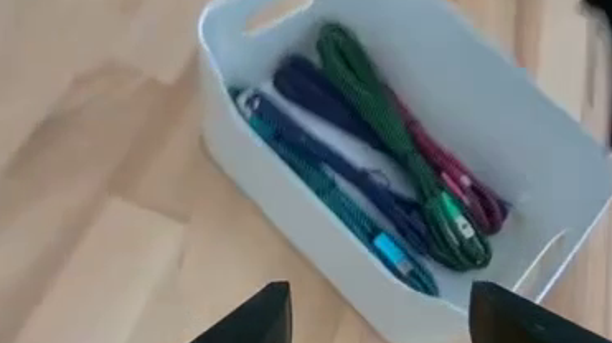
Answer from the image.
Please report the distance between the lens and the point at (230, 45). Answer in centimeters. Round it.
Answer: 29 cm.
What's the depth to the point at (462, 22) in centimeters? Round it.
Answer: 30 cm.
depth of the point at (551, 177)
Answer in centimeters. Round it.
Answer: 29 cm.
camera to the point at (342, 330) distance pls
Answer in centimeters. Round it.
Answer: 27 cm.
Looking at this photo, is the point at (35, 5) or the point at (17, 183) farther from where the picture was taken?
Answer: The point at (35, 5).
